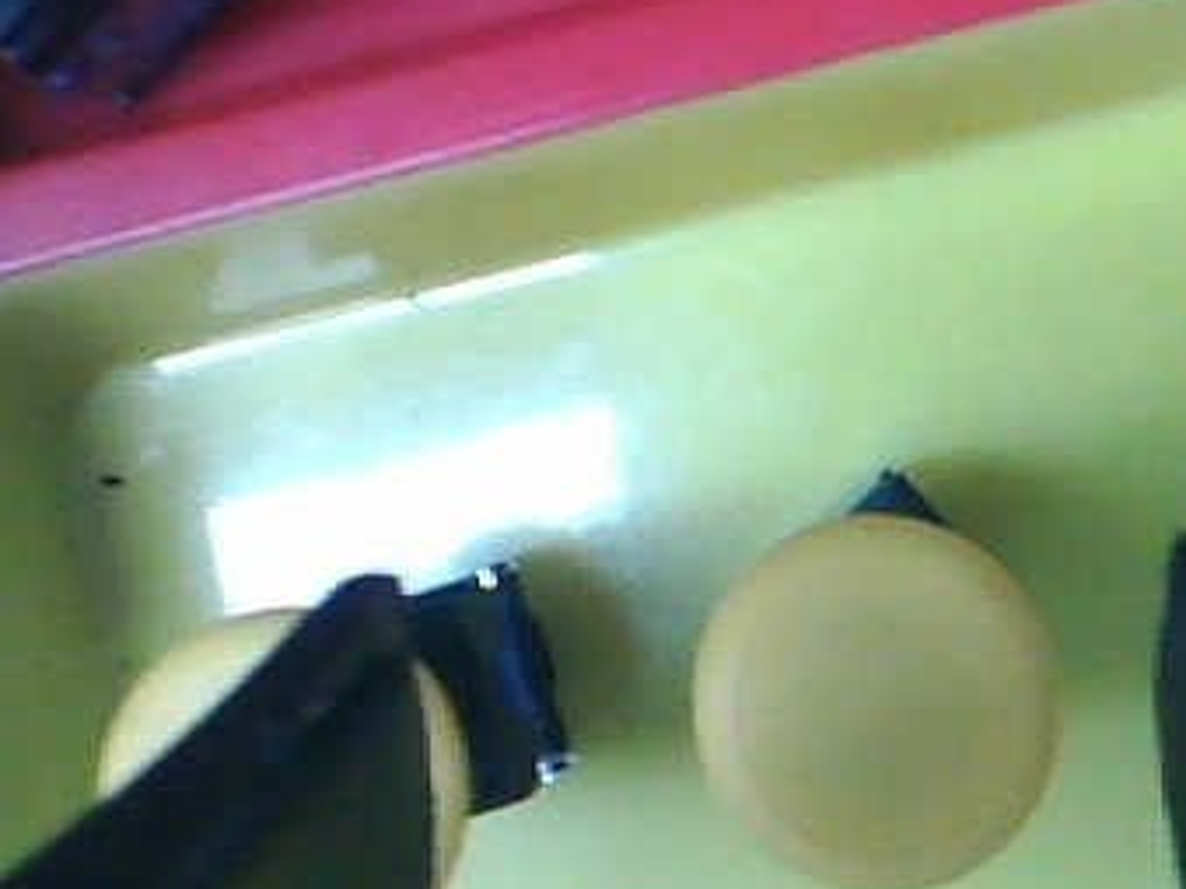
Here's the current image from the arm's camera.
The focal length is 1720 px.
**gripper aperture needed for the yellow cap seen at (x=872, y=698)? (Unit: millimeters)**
37 millimeters.

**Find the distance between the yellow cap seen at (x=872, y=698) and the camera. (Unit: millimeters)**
174 millimeters.

